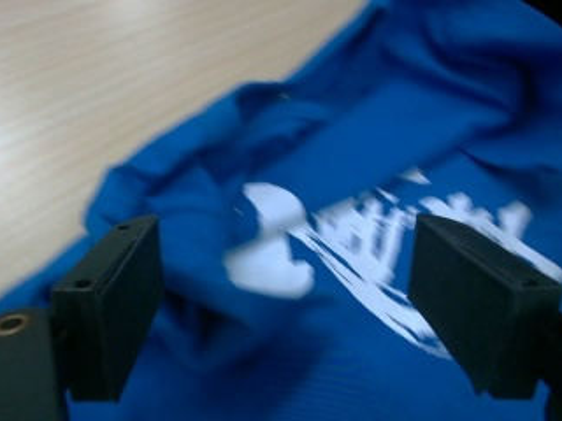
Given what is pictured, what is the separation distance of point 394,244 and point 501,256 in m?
0.109

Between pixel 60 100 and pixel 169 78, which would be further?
pixel 169 78

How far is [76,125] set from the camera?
8.35 inches

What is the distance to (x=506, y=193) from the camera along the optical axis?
8.48 inches

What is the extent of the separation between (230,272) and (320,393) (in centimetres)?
6.1

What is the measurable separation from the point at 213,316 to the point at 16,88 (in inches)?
7.78

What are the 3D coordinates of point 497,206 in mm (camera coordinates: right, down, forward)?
(115, -2, 210)

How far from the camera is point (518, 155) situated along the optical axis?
0.741 feet

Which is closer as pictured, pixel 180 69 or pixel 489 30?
pixel 489 30

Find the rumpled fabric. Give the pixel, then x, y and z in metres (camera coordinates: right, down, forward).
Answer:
(339,158), at (0.032, -0.029, 0.215)

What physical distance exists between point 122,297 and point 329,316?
106mm

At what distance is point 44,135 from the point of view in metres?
0.205

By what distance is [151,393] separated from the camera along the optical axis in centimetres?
13.6

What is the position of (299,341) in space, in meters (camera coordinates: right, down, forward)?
(0.007, 0.052, 0.153)

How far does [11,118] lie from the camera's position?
0.688 ft

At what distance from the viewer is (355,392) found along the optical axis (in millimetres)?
145

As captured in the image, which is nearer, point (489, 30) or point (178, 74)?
point (489, 30)

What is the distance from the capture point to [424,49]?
0.783 ft
